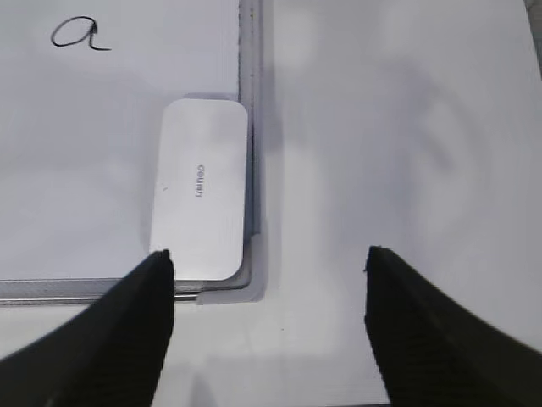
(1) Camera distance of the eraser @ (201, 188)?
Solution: 0.292 m
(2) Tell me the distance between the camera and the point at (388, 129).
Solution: 0.346 m
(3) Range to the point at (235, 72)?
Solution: 0.340 m
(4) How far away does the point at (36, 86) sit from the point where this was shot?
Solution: 0.330 m
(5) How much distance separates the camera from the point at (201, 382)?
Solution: 0.290 m
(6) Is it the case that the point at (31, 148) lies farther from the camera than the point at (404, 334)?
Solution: Yes
